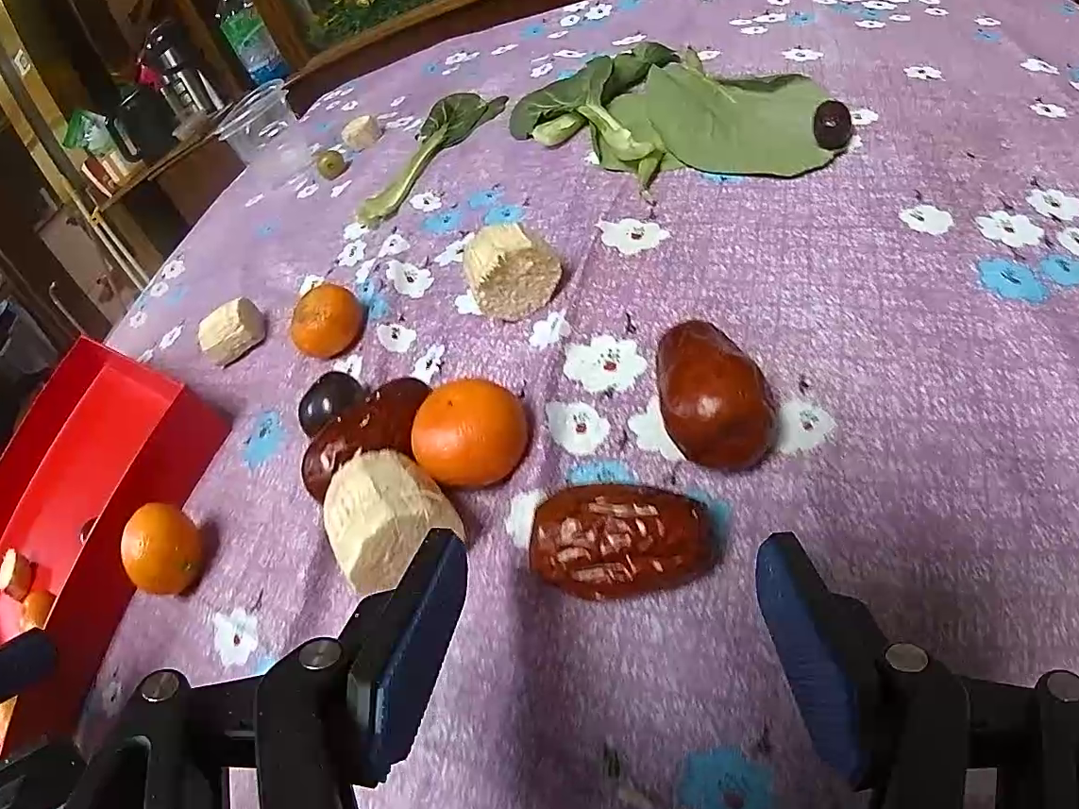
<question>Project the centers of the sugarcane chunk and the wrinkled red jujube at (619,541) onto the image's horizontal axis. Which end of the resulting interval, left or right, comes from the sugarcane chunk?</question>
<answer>Left.</answer>
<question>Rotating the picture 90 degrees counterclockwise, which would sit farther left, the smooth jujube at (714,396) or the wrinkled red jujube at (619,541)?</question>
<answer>The smooth jujube.</answer>
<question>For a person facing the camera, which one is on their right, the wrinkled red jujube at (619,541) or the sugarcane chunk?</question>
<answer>The sugarcane chunk.</answer>
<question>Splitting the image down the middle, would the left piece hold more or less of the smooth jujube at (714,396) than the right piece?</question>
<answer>Less.</answer>
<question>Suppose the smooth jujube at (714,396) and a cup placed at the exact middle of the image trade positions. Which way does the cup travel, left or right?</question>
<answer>Right.</answer>
